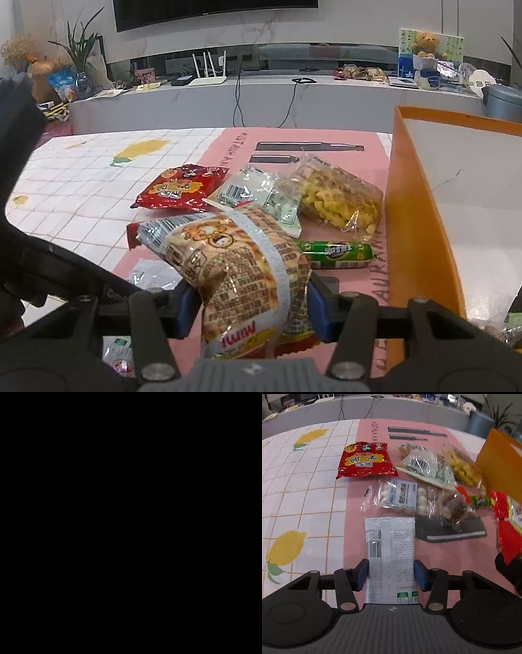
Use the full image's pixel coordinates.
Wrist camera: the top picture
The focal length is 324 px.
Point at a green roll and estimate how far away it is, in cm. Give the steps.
Pixel: (334, 255)
Endpoints: (334, 241), (334, 269)
Size in the image = 269 - 241 = 28 px
Actual size ≈ 2.3 cm
Distance = focal length · actual size / size in the image = 324 · 2.3 / 28 = 26.6 cm
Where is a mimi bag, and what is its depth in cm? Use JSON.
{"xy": [242, 274], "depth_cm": 11.3}
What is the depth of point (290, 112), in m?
1.507
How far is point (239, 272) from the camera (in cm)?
11.3
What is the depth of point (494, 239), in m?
0.266
